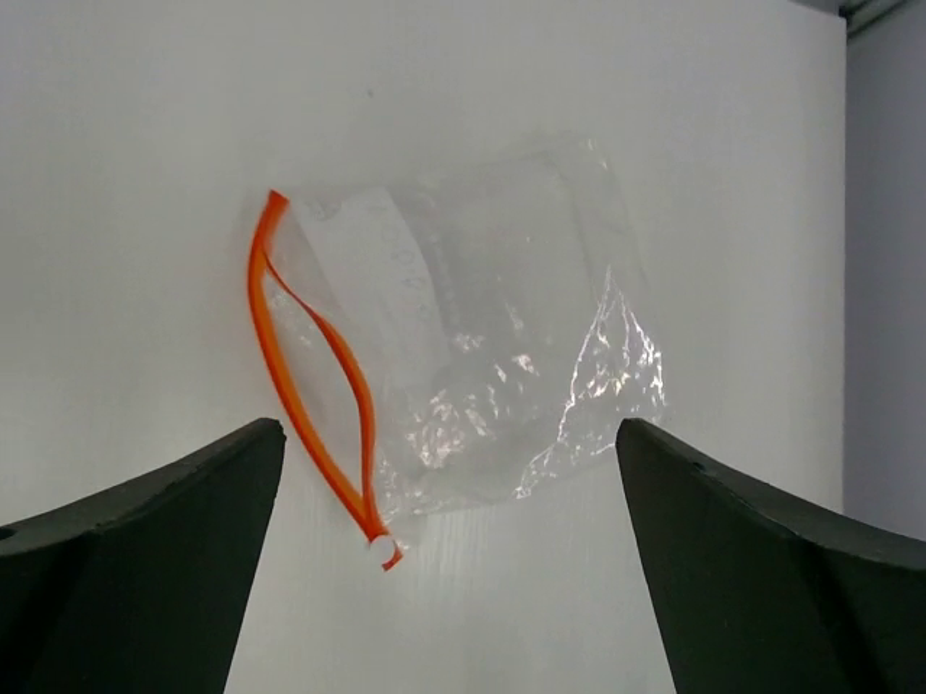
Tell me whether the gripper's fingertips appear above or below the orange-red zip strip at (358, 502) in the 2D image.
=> above
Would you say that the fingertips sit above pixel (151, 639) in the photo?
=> yes
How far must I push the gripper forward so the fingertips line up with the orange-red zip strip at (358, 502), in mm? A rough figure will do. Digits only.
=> 85
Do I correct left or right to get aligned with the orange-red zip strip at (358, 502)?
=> left
